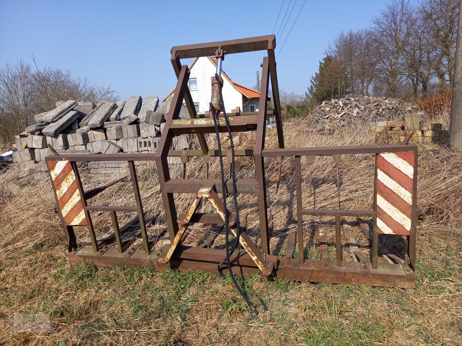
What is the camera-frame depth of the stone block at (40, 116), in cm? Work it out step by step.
Edges: (33, 116), (47, 112)
Actual span parallel to the image plane: about 36.9 cm
Apparent span = sqrt((47 - 33)^2 + (116 - 112)^2) = 15 px
Focal length: about 260 px
Distance = focal length * actual span / apparent span = 260 * 36.9 / 15 = 639.6 cm
